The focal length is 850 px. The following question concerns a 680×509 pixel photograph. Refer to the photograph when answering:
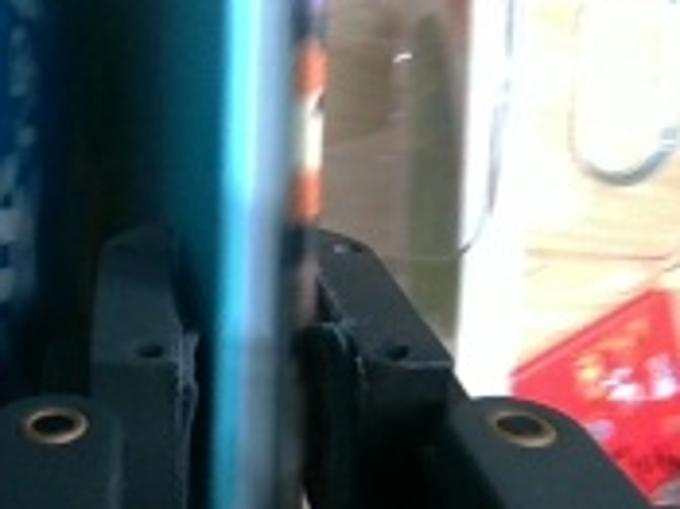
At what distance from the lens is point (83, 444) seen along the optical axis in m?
0.067

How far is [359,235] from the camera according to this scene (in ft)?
1.141

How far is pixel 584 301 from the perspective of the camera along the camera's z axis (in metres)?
0.512

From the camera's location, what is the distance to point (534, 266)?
0.488 meters

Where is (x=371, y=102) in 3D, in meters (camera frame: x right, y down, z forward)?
(0.012, -0.071, 0.410)

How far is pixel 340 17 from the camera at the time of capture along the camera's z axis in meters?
0.402

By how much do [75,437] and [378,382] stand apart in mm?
29

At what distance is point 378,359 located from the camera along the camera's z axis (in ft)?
0.268

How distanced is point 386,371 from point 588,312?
1.486 feet

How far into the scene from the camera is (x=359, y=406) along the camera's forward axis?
8.2cm

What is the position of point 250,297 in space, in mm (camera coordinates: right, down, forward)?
(-9, 4, 87)

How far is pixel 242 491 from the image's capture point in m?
0.084

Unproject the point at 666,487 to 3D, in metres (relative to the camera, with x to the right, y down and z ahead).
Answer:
(0.186, 0.138, 0.543)

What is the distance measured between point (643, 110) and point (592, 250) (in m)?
0.176

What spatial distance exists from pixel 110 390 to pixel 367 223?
0.269 metres

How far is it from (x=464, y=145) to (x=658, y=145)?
82 millimetres

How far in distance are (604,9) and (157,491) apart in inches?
12.63

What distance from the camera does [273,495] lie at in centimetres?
8.5
